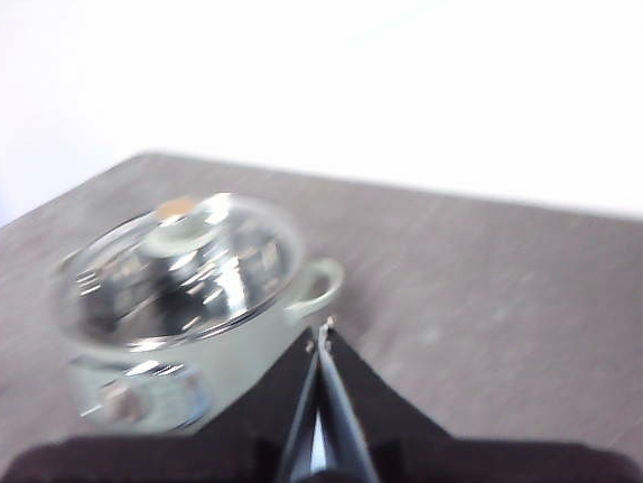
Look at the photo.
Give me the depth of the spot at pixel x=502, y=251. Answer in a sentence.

It's 68.3 cm away.

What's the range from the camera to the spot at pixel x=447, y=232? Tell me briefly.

73.2 cm or so.

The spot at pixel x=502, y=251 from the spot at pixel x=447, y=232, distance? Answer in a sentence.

The distance is about 8.3 cm.

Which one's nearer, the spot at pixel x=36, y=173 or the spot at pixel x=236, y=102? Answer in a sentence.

The spot at pixel x=236, y=102 is closest.

